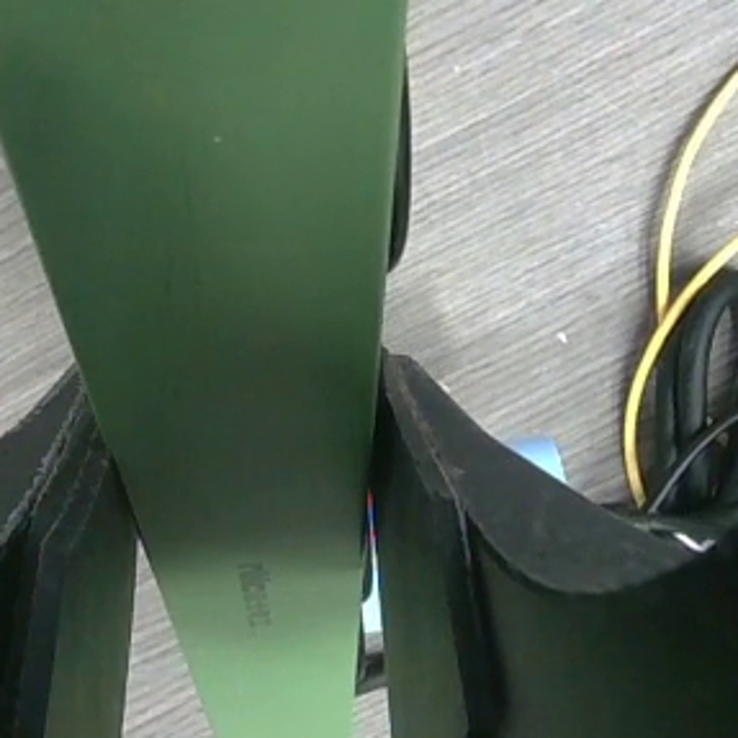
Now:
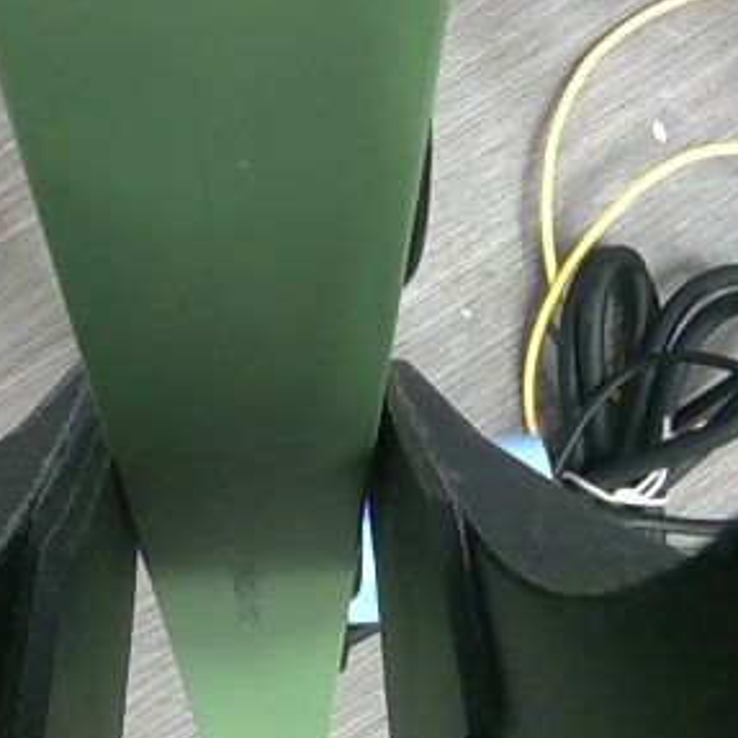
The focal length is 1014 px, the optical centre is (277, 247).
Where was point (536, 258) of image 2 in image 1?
[648, 282]
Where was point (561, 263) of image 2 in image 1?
[677, 290]
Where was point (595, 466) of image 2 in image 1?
[688, 511]
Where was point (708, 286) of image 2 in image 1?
out of view
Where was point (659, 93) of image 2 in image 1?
out of view
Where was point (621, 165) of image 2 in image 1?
out of view
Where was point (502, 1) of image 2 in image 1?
out of view
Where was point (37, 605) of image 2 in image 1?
on the gripper
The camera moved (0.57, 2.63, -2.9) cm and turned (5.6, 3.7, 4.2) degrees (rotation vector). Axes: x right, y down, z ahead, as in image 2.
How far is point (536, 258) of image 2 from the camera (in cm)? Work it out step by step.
In image 1: (648, 282)
Lens distortion: small
Corrected for the turn = (648, 282) rotated by (-5.6, -3.7, -4.2) degrees = (583, 355)
Parallax in y = 355 - 258 = 97 px
Pixels from centre = 355 - 247 = 108 px
Depth = (focal length × move down - pixels from centre × move ahead) / parallax = (1014 × 2.63 - 108 × (-2.9)) / 97 = (2666.82 - (-313.2)) / 97 = 2980.02 / 97 = 30.7 cm
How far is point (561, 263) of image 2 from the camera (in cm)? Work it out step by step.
In image 1: (677, 290)
Lens distortion: small
Corrected for the turn = (677, 290) rotated by (-5.6, -3.7, -4.2) degrees = (611, 361)
Parallax in y = 361 - 263 = 98 px
Pixels from centre = 361 - 247 = 114 px
Depth = (focal length × move down - pixels from centre × move ahead) / parallax = (1014 × 2.63 - 114 × (-2.9)) / 98 = (2666.82 - (-330.6)) / 98 = 2997.42 / 98 = 30.6 cm
